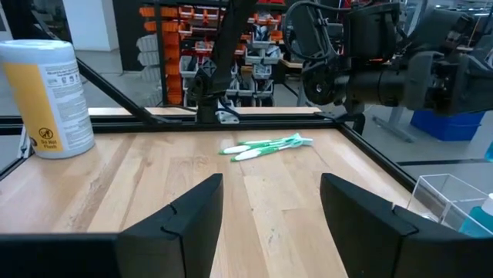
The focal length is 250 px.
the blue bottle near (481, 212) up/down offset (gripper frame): 130 millimetres down.
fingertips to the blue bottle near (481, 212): 337 millimetres.
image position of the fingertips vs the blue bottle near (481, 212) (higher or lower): Higher.
